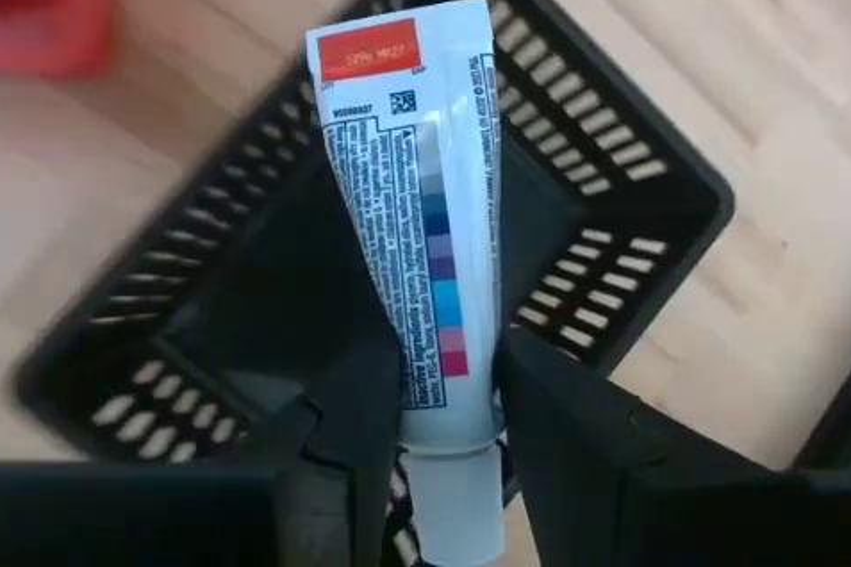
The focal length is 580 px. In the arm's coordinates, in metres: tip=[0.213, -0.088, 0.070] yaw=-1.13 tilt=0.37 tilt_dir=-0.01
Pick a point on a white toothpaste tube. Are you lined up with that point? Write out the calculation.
White toothpaste tube: at (400, 65)
Where the gripper would land: (461, 348)
Gap right in the image ≈ -0.013 m
Gap up in the image ≈ 0.050 m
Image right, in the arm's axes = (cos(yaw), sin(yaw)) = (cos(-1.13), sin(-1.13)) = (0.427, -0.904)
Image up, in the arm's axes = (-sin(yaw), cos(yaw)) = (0.904, 0.427)
Move = gap right * image right + gap up * image up = -0.013 * (0.427, -0.904) + 0.050 * (0.904, 0.427) = (0.040, 0.033) m
Target = tip + move = (0.213, -0.088) + (0.040, 0.033) = (0.253, -0.055) m
Distance to move = sqrt(0.040^2 + 0.033^2) = 0.052 m
Lined up (within 0.02 m)? 0.052 >= 0.02, so no
